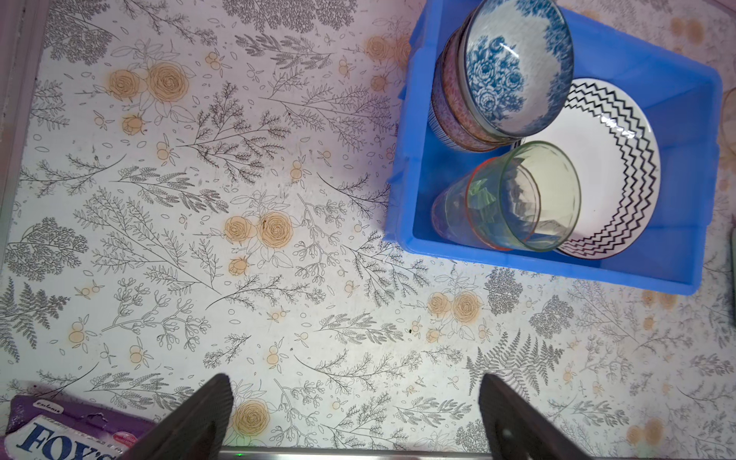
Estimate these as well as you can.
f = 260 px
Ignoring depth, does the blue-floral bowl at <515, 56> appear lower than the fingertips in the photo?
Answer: no
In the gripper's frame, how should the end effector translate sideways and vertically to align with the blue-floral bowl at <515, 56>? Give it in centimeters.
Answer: 16.6 cm right and 12.8 cm up
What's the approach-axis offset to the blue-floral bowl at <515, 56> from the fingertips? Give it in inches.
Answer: 9.9 in
